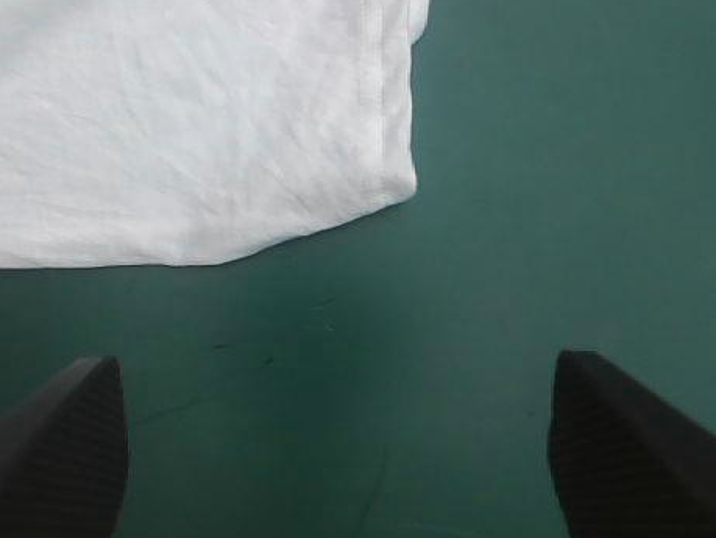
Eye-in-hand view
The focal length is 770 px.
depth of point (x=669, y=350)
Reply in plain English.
Looking through the camera, point (x=669, y=350) is about 30.9 centimetres away.
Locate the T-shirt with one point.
(x=138, y=74)
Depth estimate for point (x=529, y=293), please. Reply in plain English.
Measured from the camera, point (x=529, y=293) is 30.5 centimetres away.
